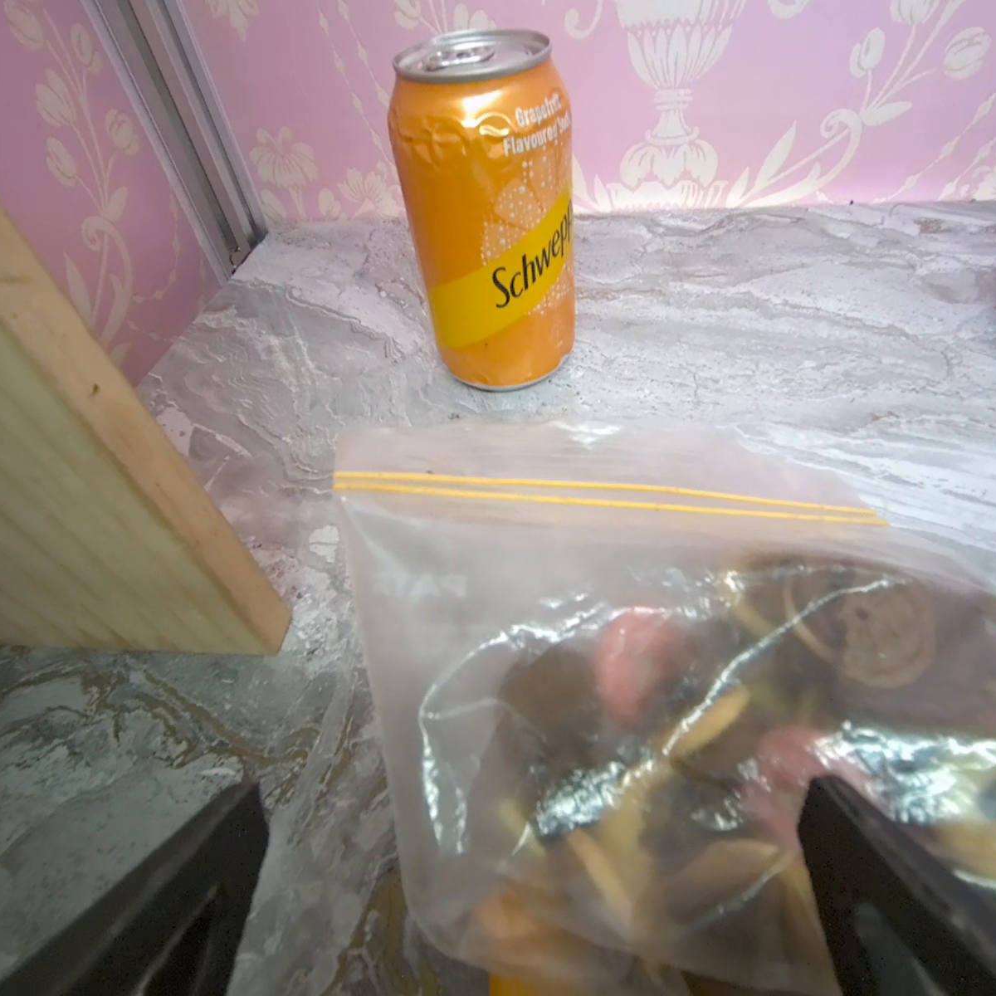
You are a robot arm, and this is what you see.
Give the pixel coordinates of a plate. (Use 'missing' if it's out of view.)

missing

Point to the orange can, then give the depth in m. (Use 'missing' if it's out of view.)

[486, 216], 0.19 m

